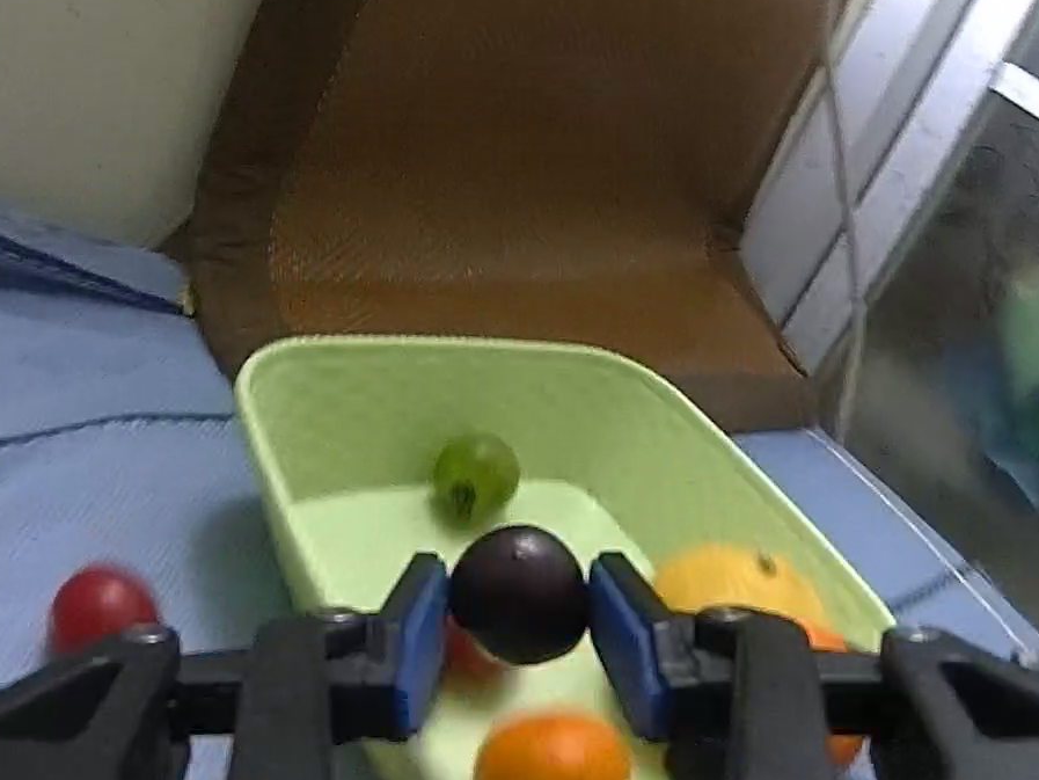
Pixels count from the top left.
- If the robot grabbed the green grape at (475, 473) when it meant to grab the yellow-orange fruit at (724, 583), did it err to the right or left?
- left
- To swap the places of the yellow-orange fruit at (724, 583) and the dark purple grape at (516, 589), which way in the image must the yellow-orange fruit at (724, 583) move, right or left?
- left
